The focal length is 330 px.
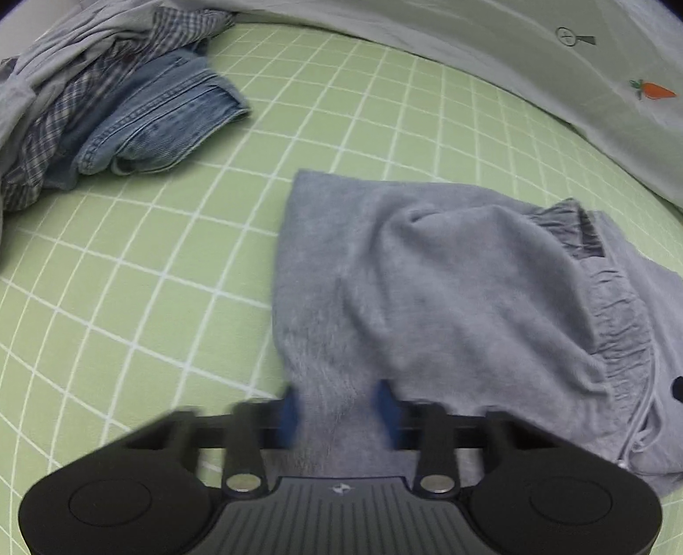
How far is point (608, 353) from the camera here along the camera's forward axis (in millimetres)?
144

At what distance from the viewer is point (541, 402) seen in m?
0.148

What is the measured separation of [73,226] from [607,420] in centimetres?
39.5

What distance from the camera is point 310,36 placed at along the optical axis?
34.9cm

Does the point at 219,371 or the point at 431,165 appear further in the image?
the point at 431,165

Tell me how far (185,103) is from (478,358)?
0.881 ft

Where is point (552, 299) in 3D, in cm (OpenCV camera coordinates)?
(12.1, 1.0, 16.1)

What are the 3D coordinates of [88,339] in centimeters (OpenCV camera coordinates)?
(-15.8, 3.4, 15.8)

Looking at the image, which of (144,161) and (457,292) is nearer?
(457,292)

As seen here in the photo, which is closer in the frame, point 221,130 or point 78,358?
point 78,358

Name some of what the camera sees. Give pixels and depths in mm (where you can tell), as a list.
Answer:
- green grid sheet [143, 298]: 174 mm
- checked shirt [77, 109]
- gathered waistband [613, 316]: 144 mm

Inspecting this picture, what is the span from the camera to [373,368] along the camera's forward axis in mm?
148

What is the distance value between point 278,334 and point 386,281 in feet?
0.185

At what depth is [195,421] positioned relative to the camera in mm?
81

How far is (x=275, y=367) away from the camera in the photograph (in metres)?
0.167

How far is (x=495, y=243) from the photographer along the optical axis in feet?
0.572

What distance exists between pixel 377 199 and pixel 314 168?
84 millimetres

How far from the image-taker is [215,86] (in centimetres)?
23.1
